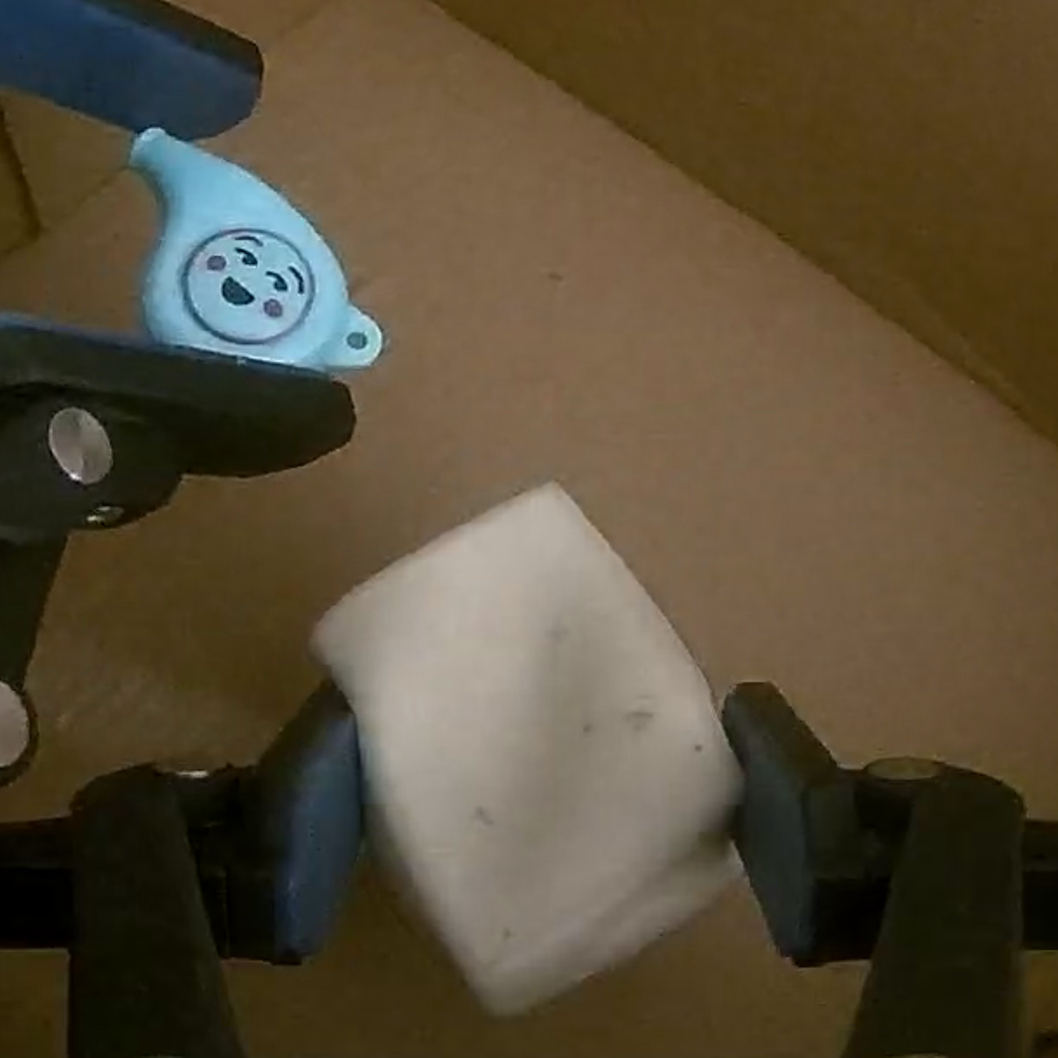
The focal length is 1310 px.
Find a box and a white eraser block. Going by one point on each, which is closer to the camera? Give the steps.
Box: at (933, 82), depth ≈ 19.7 cm
White eraser block: at (538, 761), depth ≈ 12.9 cm
Compare the depths: 12.9 < 19.7
Answer: white eraser block
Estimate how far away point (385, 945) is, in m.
0.19
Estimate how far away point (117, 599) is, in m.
0.21
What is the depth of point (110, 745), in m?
0.20
